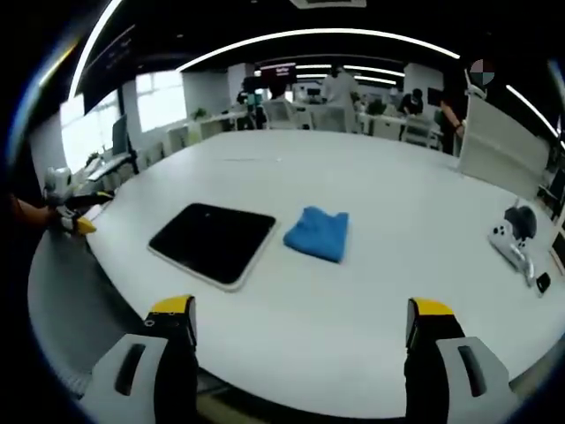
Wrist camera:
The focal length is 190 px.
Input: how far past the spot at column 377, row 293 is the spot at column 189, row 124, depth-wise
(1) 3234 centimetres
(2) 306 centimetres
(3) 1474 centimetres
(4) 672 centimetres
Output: 2
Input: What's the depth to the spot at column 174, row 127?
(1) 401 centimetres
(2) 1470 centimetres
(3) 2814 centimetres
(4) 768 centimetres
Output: 1
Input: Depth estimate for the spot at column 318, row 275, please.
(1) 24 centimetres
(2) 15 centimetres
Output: 1
